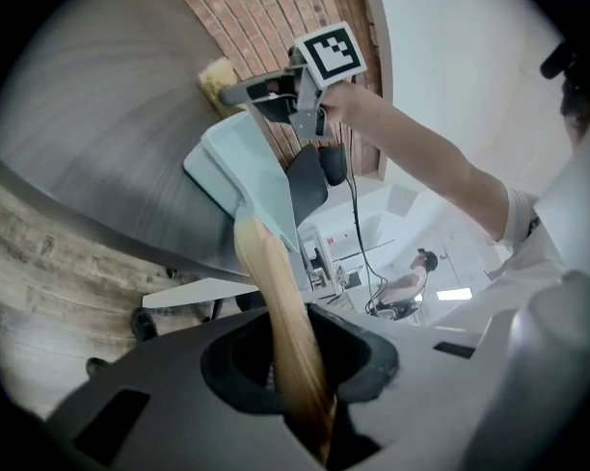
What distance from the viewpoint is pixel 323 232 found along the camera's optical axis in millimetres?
1353

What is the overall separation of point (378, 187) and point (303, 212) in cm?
64.9

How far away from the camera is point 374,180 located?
1083mm

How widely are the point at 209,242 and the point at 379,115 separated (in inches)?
10.40

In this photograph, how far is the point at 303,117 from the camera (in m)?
0.174

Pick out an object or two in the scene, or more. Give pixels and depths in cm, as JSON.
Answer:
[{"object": "pale round wooden handle", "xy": [278, 300], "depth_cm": 8.9}]

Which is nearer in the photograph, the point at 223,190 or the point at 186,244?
the point at 186,244

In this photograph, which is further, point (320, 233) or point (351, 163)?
point (320, 233)

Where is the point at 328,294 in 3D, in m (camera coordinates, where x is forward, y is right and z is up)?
(1.046, 0.252, -0.447)

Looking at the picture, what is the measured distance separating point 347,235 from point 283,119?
1413 millimetres

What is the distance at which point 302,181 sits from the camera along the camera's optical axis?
830 mm

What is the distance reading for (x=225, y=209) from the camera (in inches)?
5.25

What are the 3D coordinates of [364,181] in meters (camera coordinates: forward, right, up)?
(1.107, 0.582, 0.450)

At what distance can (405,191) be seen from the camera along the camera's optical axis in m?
0.994

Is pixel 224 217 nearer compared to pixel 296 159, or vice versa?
pixel 224 217

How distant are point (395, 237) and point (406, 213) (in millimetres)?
786

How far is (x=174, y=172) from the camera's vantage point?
7.9cm

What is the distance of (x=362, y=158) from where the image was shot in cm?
97.3
